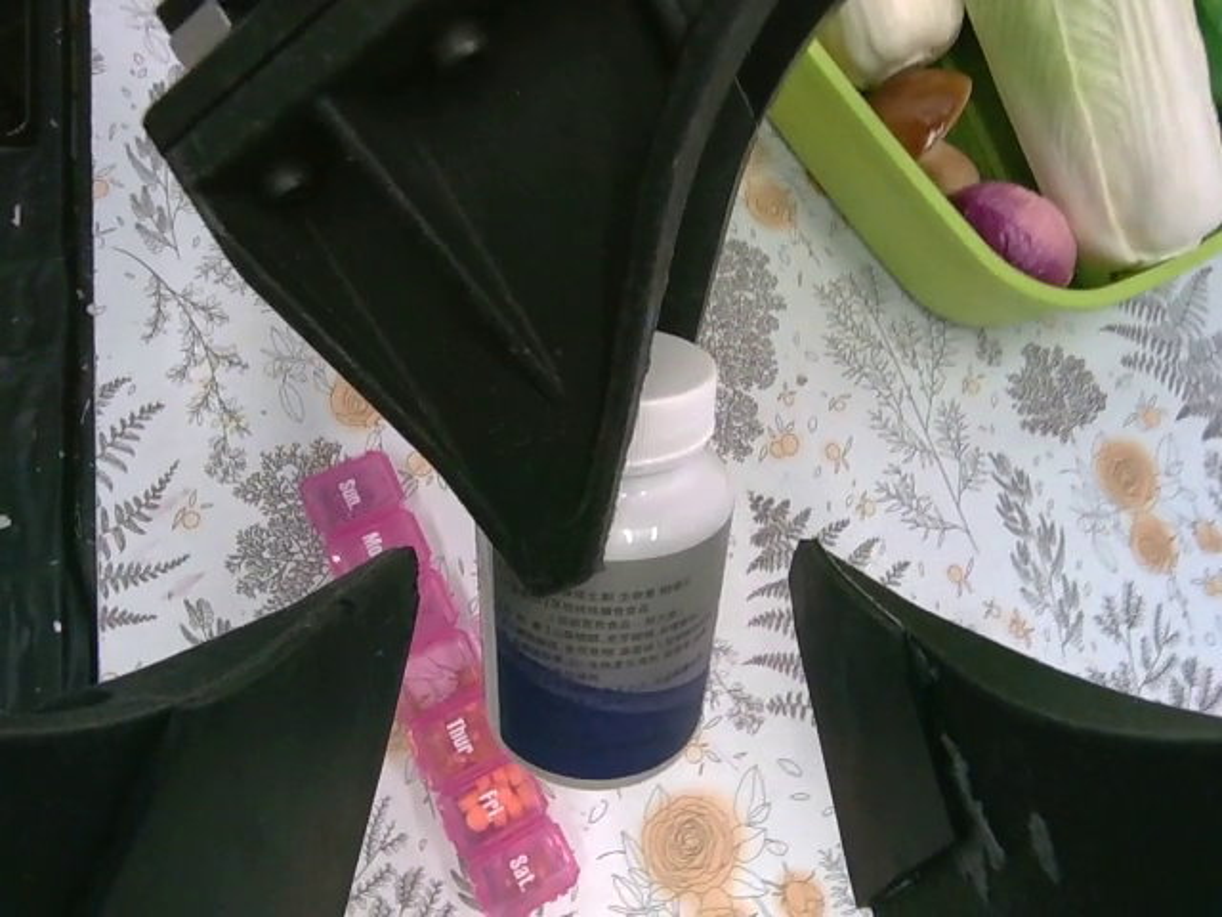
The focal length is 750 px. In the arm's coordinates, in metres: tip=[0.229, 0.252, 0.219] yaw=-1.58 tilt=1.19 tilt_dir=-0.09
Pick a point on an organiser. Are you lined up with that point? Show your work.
Organiser: at (516, 851)
Spot straight below the gripper: (604, 563)
Error right in the picture ≈ -0.004 m
Error up in the picture ≈ -0.083 m
Picture right, in the arm's axes = (cos(yaw), sin(yaw)) = (cos(-1.58), sin(-1.58)) = (-0.009, -1.000)
Picture up, in the arm's axes = (-sin(yaw), cos(yaw)) = (1.000, -0.009)
Move = error right × picture right + error up × picture up = -0.004 × (-0.009, -1.000) + (-0.083) × (1.000, -0.009) = (-0.083, 0.005) m
Goal = tip + move = (0.229, 0.252) + (-0.083, 0.005) = (0.146, 0.257) m
Distance to move = √((-0.083)² + 0.005²) = 0.083 m
Lined up (within 0.02 m)? 0.083 ≥ 0.02, so no
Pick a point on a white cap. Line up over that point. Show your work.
White cap: at (676, 419)
Spot straight below the gripper: (604, 563)
Error right in the picture ≈ 0.007 m
Error up in the picture ≈ 0.018 m
Picture right, in the arm's axes = (cos(yaw), sin(yaw)) = (cos(-1.58), sin(-1.58)) = (-0.009, -1.000)
Picture up, in the arm's axes = (-sin(yaw), cos(yaw)) = (1.000, -0.009)
Move = error right × picture right + error up × picture up = 0.007 × (-0.009, -1.000) + 0.018 × (1.000, -0.009) = (0.018, -0.007) m
Goal = tip + move = (0.229, 0.252) + (0.018, -0.007) = (0.247, 0.245) m
Distance to move = √(0.018² + (-0.007)²) = 0.019 m
Lined up before the move (within 0.02 m)? 0.019 < 0.02, so yes
